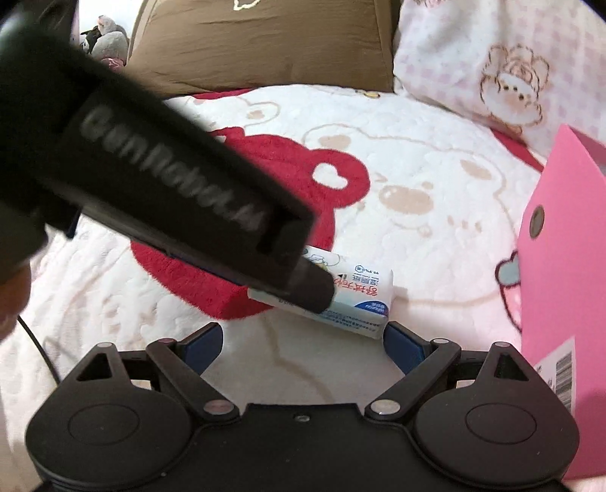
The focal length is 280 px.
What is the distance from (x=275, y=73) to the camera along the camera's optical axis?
0.378 m

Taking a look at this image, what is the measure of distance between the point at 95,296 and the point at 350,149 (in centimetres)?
27.5

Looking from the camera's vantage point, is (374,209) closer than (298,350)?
No

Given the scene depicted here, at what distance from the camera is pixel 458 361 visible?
0.079m

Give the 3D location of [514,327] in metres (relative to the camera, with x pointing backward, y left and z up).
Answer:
(-0.145, -0.142, -0.043)

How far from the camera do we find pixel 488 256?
0.182 m

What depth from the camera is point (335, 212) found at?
0.221 meters

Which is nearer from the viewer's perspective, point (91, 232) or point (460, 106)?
point (91, 232)

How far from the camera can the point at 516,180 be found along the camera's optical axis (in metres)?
0.226

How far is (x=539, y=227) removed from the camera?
0.470ft

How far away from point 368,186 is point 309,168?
59mm

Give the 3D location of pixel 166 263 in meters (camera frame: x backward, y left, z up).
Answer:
(-0.197, 0.102, -0.001)

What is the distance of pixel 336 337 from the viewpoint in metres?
0.158

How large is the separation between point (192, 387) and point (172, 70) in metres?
0.582

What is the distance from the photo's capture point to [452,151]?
25.9 centimetres

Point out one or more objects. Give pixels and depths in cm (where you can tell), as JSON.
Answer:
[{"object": "pink box", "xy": [560, 284]}, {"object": "brown pillow", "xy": [264, 41], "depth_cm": 34.8}]

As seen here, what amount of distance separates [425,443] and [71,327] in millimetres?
233

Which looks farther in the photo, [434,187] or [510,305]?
[434,187]
